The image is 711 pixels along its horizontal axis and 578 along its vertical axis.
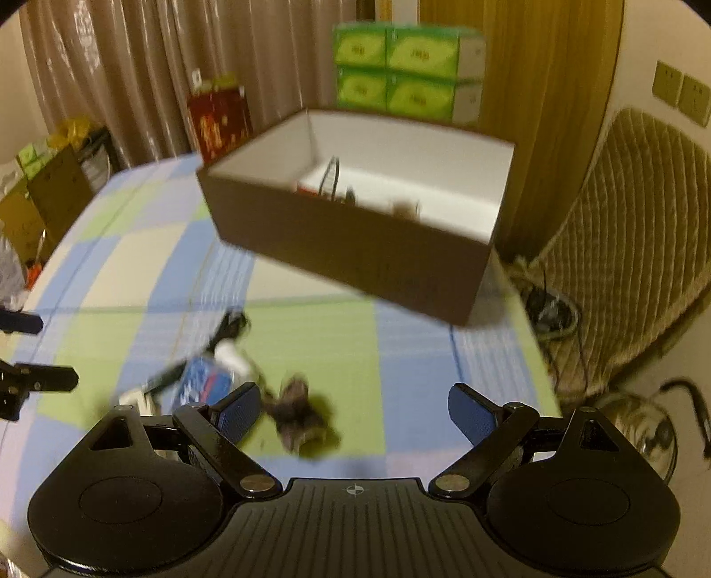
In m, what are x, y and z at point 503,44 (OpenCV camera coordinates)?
(0.302, -0.537, 0.466)

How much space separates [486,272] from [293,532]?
1.253 feet

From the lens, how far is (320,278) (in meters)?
0.38

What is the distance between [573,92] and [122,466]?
35.87 inches

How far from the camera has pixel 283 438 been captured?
0.778ft

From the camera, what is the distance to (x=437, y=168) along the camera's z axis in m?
0.45

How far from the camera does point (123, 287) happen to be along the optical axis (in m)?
0.39

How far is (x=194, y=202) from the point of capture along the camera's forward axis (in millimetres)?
512

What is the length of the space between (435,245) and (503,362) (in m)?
0.14

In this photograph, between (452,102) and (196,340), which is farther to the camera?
(452,102)

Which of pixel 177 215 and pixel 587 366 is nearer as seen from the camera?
pixel 177 215

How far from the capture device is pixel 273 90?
48.78 inches

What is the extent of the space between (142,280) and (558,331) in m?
0.82

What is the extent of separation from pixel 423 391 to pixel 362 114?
39.9cm

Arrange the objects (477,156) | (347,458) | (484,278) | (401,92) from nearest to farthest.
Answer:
(347,458) < (484,278) < (477,156) < (401,92)

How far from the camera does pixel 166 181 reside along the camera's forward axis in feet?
1.90

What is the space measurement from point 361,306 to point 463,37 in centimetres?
40.5

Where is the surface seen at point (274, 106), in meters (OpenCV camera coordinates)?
(-0.371, -0.930, 1.302)

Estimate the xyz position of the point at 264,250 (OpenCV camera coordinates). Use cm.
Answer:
(-11.1, -7.1, 39.3)

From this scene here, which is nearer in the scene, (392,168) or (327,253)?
(327,253)

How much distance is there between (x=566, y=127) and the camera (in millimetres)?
603

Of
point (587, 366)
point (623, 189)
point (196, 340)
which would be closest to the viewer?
point (196, 340)

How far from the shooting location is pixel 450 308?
1.015 ft
